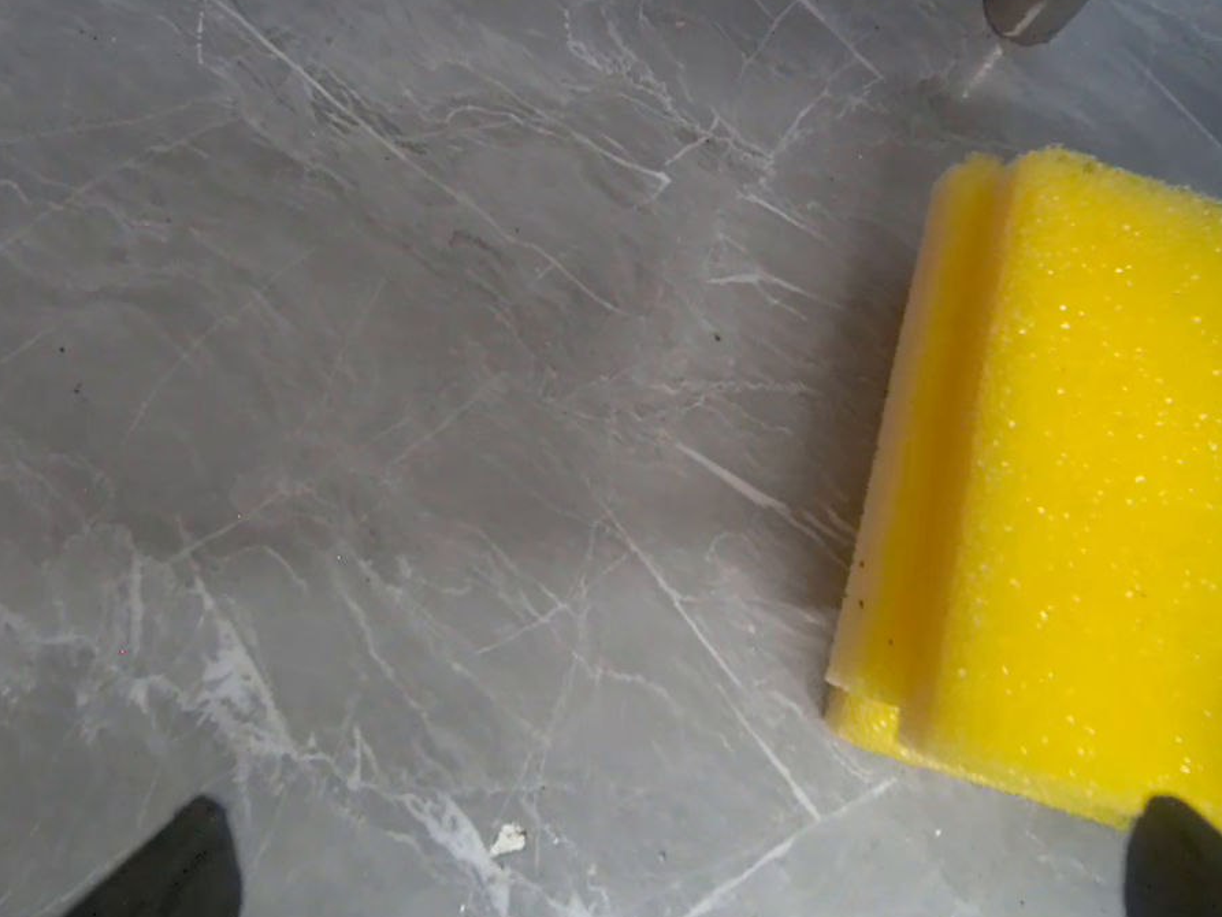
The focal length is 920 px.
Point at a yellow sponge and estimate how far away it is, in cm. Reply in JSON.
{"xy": [1070, 645], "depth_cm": 16.7}
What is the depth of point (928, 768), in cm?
22.3
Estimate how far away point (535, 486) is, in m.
0.223
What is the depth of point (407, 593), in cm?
21.4
